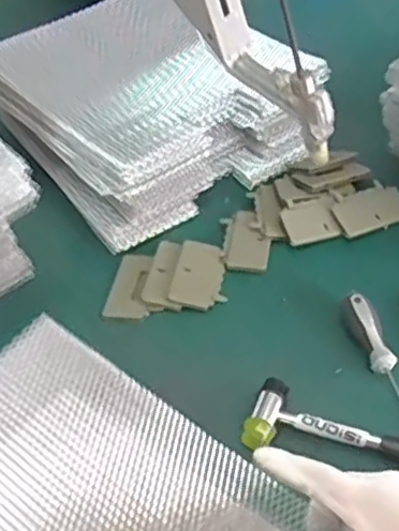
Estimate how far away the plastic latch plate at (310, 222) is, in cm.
76.8
